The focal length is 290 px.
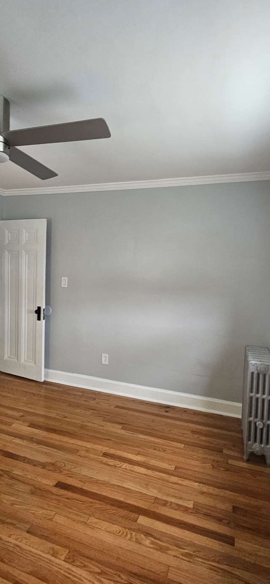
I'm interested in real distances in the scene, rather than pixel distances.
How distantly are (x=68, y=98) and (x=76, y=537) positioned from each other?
7.63ft

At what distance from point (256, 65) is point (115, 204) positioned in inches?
80.0

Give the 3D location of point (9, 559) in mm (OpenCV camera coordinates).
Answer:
(-607, 1290, 1383)

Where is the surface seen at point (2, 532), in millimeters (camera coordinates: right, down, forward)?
(-703, 1275, 1520)

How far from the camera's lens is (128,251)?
3.11m

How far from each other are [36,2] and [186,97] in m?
0.80

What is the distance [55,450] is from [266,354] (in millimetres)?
1839

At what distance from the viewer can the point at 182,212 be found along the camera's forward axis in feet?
9.46

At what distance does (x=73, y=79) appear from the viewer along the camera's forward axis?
1.38 metres

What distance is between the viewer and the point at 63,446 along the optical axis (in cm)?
226

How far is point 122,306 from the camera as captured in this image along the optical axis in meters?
3.16

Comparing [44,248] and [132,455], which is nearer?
[132,455]

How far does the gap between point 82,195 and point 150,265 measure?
1.15m

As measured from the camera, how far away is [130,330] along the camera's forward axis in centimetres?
313

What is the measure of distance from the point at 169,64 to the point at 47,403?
295 cm

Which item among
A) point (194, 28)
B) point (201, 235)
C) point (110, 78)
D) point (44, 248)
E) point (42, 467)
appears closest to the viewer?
point (194, 28)

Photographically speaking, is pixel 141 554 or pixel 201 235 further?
pixel 201 235

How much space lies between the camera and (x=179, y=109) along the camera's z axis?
162cm

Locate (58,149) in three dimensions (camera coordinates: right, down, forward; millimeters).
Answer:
(-577, -1084, 2174)

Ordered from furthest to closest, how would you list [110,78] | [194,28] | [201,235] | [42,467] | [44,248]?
[44,248] > [201,235] > [42,467] > [110,78] > [194,28]

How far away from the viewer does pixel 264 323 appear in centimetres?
267

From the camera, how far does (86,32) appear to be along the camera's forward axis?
1.10m
